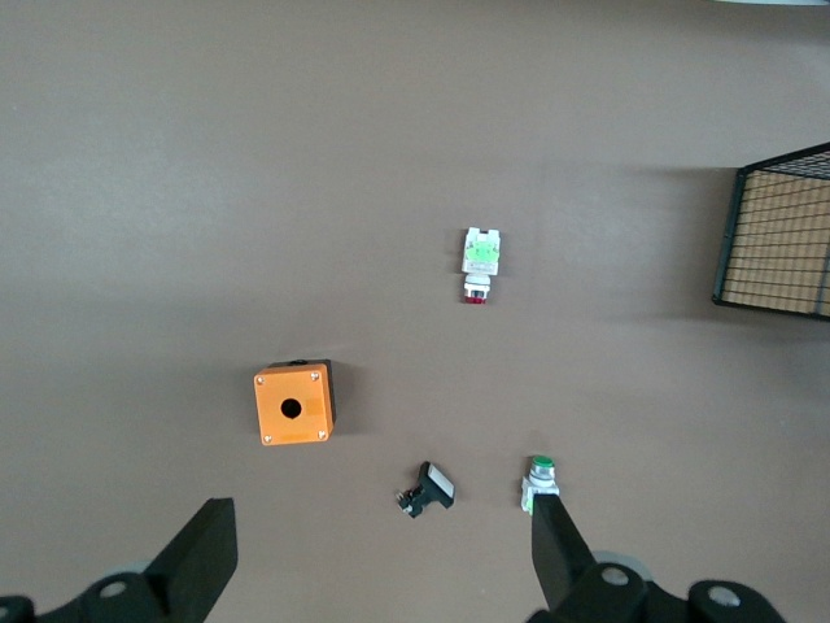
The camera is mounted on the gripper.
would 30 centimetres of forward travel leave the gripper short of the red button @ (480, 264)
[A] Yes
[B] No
A
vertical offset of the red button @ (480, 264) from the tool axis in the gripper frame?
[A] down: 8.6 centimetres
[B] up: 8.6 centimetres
B
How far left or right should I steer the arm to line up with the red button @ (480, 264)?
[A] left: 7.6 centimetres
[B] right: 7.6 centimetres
B
